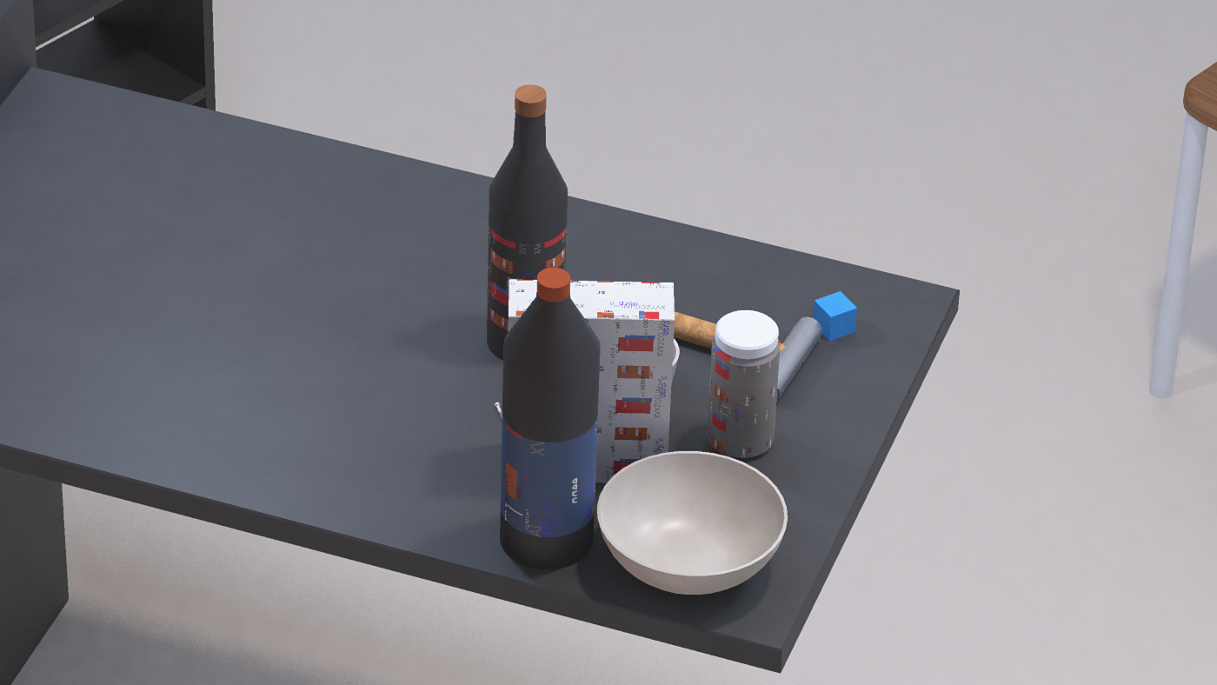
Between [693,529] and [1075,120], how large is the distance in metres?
2.00

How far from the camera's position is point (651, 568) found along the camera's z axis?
418.3cm

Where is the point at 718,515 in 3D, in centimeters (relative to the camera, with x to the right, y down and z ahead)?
(10.4, 16.3, 431.5)

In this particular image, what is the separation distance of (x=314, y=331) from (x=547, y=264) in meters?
0.26

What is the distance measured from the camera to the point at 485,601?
5.38 metres

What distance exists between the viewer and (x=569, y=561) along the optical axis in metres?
4.27

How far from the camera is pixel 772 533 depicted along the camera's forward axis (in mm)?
4266

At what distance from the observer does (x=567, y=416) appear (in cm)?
415.5

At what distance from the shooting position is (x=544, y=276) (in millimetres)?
4108

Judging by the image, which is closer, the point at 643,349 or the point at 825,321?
the point at 643,349

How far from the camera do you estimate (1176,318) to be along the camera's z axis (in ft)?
18.48

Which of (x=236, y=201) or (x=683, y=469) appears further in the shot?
(x=236, y=201)

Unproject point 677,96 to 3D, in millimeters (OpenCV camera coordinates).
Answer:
(93, -333, 6185)

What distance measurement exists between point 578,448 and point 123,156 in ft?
2.60

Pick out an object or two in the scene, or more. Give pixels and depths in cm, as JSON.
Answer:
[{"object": "bottle", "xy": [549, 429], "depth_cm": 416.1}, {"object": "jar", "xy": [743, 384], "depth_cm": 433.5}]

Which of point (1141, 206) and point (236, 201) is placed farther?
point (1141, 206)

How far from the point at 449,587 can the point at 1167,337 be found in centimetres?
95.8

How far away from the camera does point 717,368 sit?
4341 mm
